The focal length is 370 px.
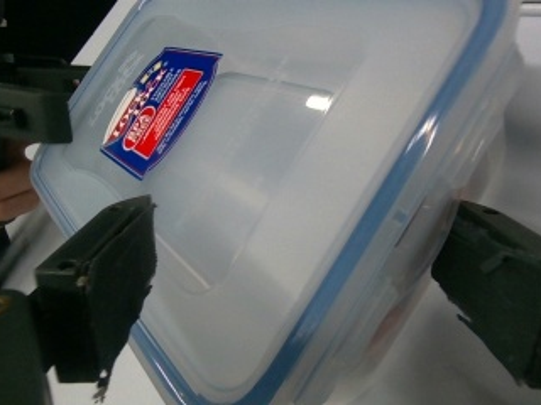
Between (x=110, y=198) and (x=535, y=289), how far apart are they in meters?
0.122

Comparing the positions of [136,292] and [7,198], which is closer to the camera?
[136,292]

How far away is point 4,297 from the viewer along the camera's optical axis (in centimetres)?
6.4

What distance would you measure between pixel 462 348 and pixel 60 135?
0.178 meters

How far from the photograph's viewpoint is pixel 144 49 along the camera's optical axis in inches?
6.72

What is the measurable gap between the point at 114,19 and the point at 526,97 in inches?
17.79

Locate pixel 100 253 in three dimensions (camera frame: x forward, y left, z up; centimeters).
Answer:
(6.9, 3.3, -1.0)

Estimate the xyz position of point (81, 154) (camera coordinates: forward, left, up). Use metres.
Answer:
(0.161, 0.084, 0.022)

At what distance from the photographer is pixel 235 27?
0.142 metres

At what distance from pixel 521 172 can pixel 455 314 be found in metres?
0.053

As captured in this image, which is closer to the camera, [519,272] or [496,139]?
[519,272]

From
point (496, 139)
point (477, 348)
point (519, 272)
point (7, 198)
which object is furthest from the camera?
point (7, 198)

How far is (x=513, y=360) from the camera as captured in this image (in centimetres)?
7.1

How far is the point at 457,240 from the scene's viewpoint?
0.083 m

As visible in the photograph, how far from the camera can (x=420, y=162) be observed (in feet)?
0.266

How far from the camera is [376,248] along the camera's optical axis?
80mm

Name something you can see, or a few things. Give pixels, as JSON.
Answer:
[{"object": "container", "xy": [306, 169]}]

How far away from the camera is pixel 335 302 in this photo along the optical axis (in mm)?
78
